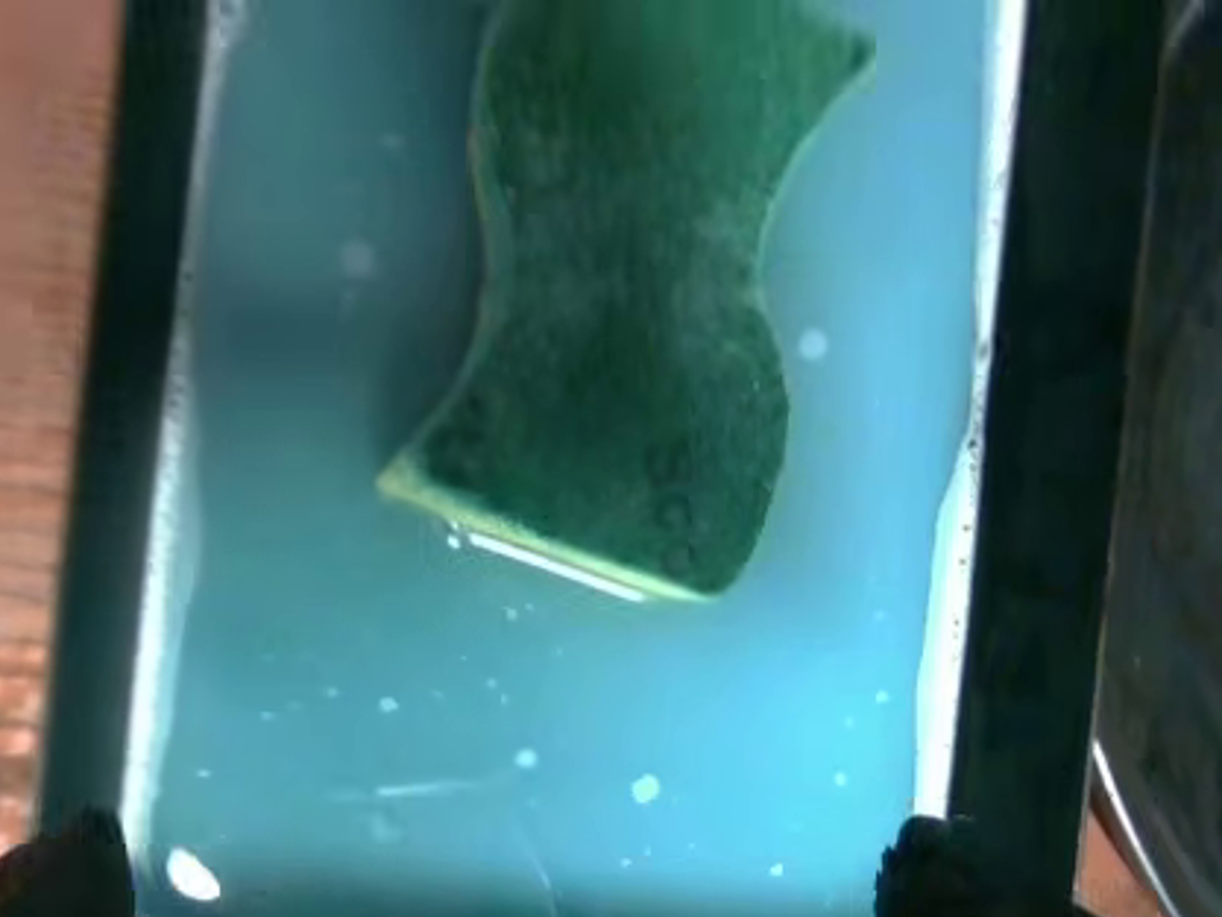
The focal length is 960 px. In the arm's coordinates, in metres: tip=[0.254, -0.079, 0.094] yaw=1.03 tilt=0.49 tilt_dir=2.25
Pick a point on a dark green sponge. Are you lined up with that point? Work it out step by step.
Dark green sponge: pixel (634, 294)
Where the gripper would land: (417, 693)
Error right in the image ~ 0.038 m
Error up in the image ~ 0.077 m
Image right, in the arm's axes = (cos(yaw), sin(yaw)) = (cos(1.03), sin(1.03)) = (0.515, 0.857)
Image up, in the arm's axes = (-sin(yaw), cos(yaw)) = (-0.857, 0.515)
Move = error right * image right + error up * image up = 0.038 * (0.515, 0.857) + 0.077 * (-0.857, 0.515) = (-0.046, 0.072) m
Target = tip + move = (0.254, -0.079) + (-0.046, 0.072) = (0.208, -0.007) m
Distance to move = sqrt((-0.046)**2 + 0.072**2) = 0.085 m
Lined up (within 0.02 m)? 0.085 >= 0.02, so no
